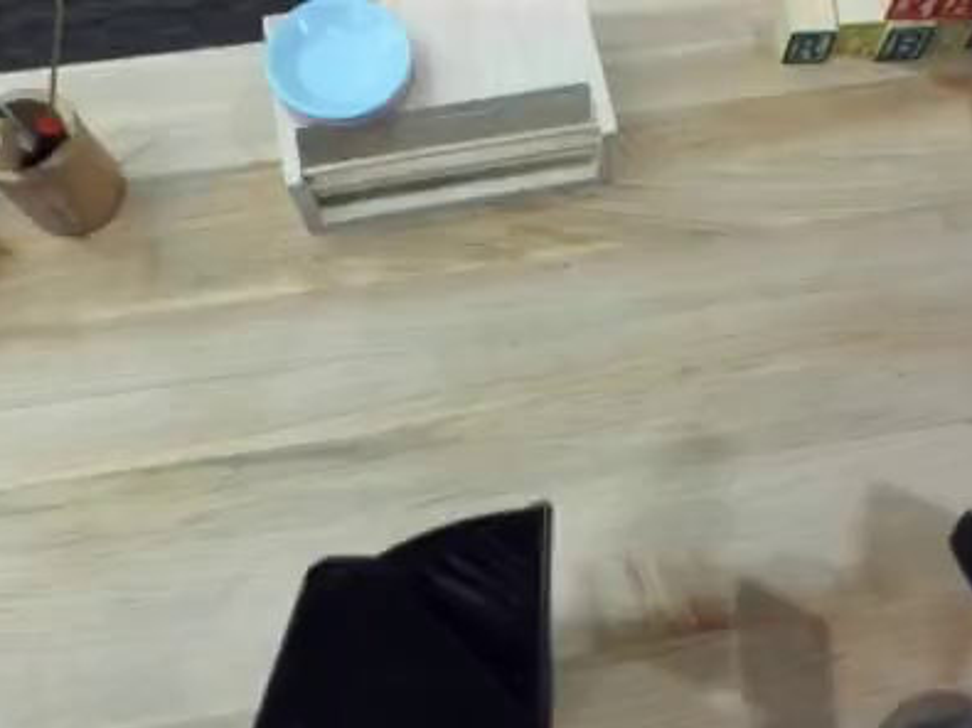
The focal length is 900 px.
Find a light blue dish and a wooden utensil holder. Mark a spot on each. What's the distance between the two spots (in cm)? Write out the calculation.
Light blue dish: at (335, 65), depth ~ 49.0 cm
Wooden utensil holder: at (67, 188), depth ~ 49.6 cm
Difference in the image plane ~ 16.4 cm
Depth difference = 49.6 - 49.0 = 0.6 cm
Distance = sqrt(difference in the image plane**2 + depth difference**2) = sqrt(16.4**2 + 0.6**2) = 16.4 cm
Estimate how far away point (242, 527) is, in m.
0.486
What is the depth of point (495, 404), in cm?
50.7
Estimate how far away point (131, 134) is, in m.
0.552
